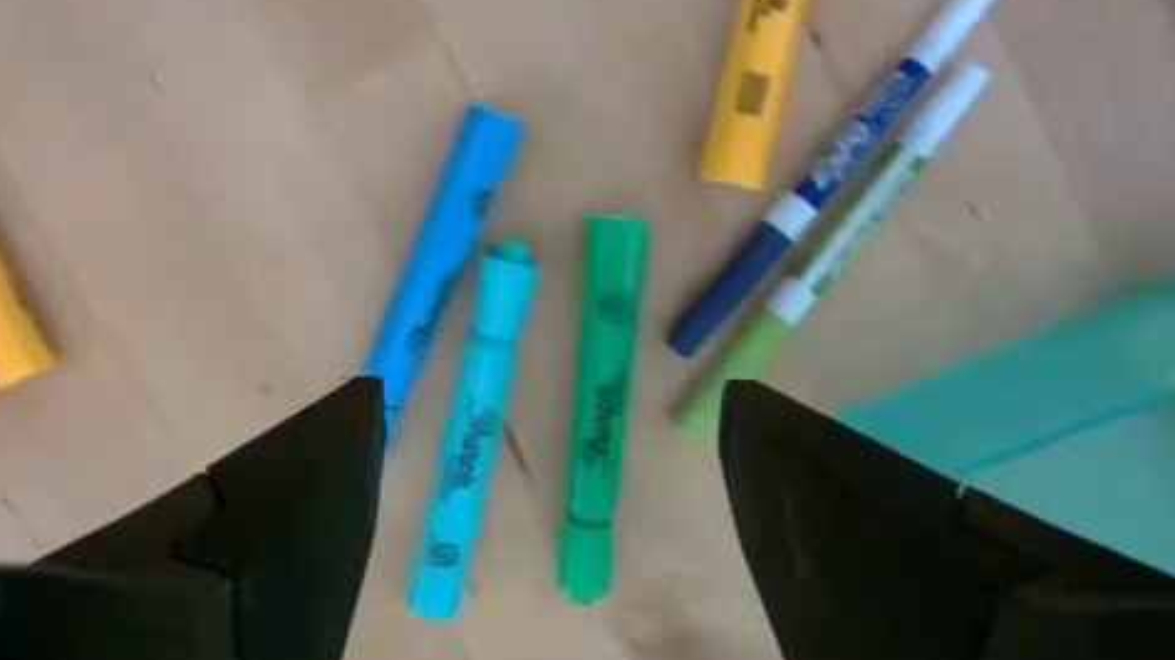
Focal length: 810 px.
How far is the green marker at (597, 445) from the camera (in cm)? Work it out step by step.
Real size ~ 11.9 cm
Opposite edges: (583, 601), (619, 216)
Size in pixels = sqrt((619 - 583)**2 + (601 - 216)**2) = 387 px
Distance from the camera = focal length * real size / size in pixels = 810 * 11.9 / 387 = 24.9 cm
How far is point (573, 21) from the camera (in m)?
0.24
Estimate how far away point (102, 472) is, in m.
0.27
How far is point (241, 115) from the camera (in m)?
0.25
